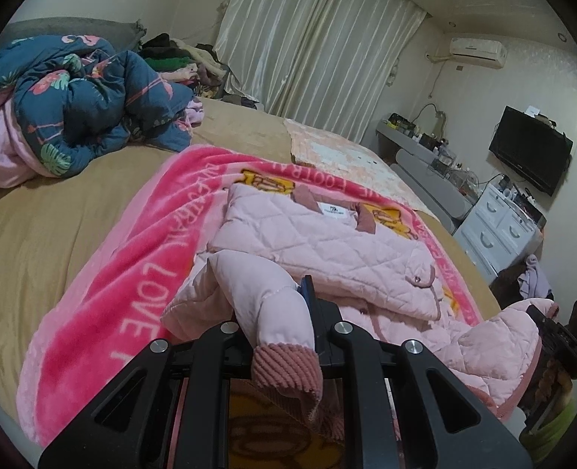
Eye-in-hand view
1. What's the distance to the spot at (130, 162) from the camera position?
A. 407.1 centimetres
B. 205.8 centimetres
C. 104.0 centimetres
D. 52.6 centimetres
D
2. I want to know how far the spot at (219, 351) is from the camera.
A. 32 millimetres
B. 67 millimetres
B
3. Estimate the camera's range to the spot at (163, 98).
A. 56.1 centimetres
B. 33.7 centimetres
A
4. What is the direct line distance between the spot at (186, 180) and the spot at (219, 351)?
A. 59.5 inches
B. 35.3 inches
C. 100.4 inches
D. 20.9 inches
D
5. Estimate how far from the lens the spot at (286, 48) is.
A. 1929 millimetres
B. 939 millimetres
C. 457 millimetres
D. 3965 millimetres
A
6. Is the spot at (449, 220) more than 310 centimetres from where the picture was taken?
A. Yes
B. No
B
